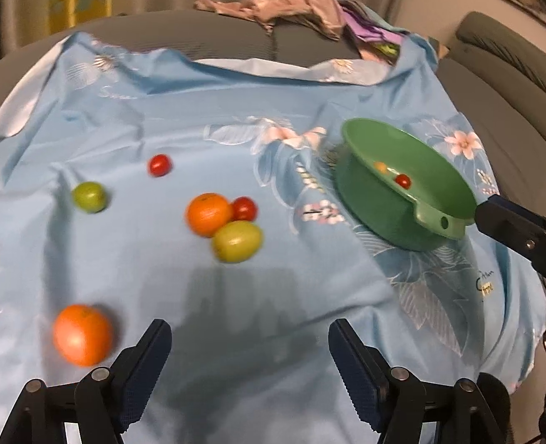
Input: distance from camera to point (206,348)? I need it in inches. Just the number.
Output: 6.4
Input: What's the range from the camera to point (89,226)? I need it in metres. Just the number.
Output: 0.213
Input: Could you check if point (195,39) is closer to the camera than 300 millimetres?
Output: no
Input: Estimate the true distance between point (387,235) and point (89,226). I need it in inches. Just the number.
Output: 12.4
